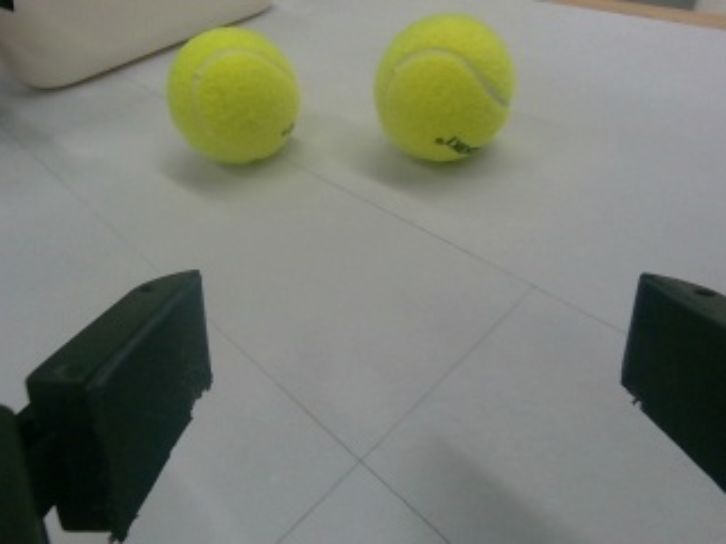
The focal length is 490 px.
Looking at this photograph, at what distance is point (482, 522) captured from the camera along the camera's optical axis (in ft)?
0.423

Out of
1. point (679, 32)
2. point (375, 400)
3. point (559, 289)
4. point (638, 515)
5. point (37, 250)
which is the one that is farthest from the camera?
point (679, 32)

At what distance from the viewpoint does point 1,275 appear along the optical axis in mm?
219

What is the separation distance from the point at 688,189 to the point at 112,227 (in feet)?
0.888

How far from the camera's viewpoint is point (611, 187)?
8.97 inches

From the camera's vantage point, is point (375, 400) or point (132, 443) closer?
point (132, 443)

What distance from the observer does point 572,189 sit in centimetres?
22.9

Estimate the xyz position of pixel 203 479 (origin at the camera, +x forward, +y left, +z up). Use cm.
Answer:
(14.4, 4.7, -6.1)

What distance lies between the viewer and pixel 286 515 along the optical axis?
0.442ft

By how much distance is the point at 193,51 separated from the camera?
23.3 cm

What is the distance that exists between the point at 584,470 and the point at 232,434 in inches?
4.11

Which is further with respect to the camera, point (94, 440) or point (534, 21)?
point (534, 21)

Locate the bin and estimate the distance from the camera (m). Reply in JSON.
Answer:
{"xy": [82, 35], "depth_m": 0.345}

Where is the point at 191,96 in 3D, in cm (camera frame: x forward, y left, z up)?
(22.9, 8.0, 8.2)

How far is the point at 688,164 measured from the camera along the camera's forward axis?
235mm

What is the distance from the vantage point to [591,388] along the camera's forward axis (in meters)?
0.155

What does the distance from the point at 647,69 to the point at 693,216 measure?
0.153 m

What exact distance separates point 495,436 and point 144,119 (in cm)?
29.1
